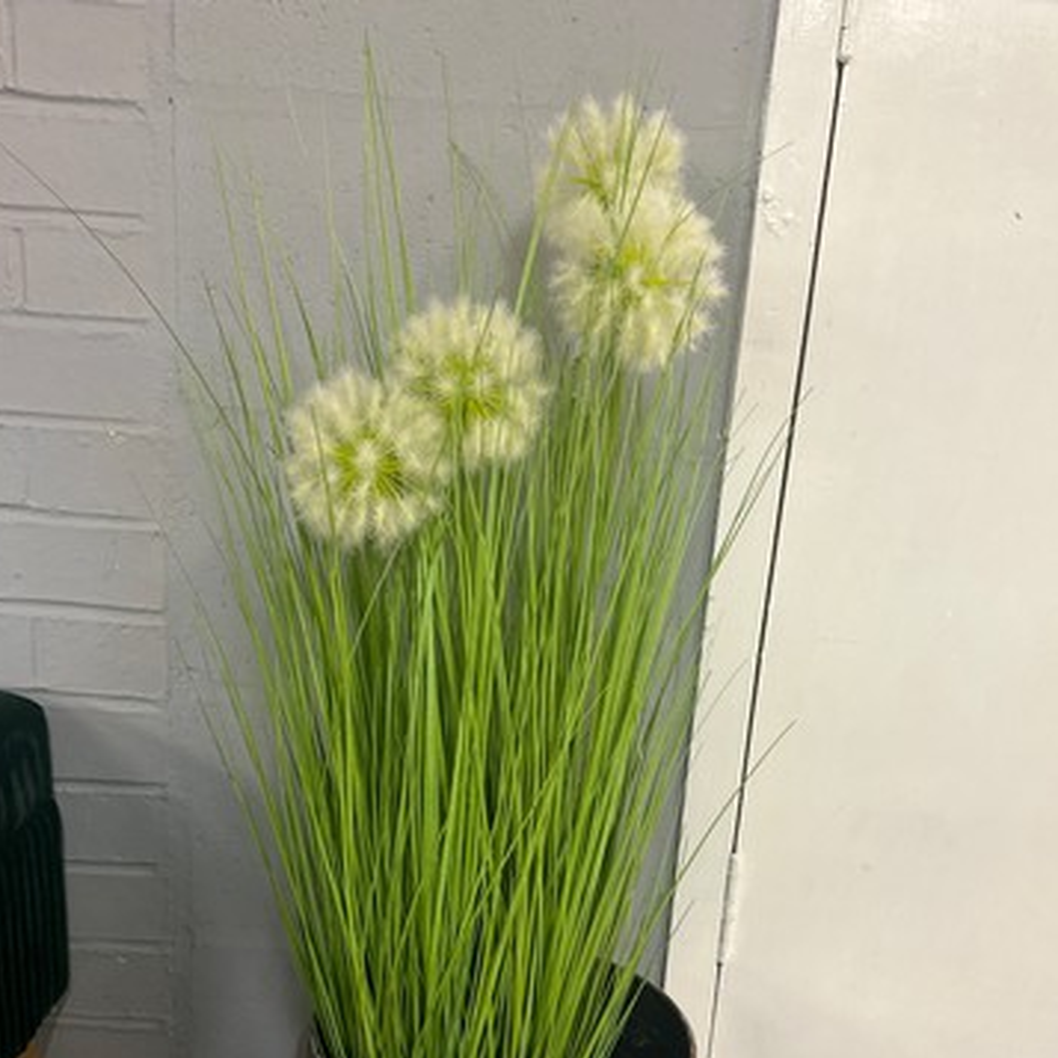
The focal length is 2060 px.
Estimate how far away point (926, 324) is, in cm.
170.5
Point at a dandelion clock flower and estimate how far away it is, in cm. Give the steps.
Location: (638, 277)
Edge pixels: (564, 327), (709, 229)
Apparent size = √((709 - 564)² + (327 - 229)²) = 175 px
True size ≈ 12.2 cm
Depth = focal length · true size / apparent size = 2060 · 12.2 / 175 = 143.6 cm
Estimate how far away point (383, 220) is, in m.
1.647
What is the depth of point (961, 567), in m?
1.775
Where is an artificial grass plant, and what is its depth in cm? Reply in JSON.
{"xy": [469, 611], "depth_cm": 145.4}
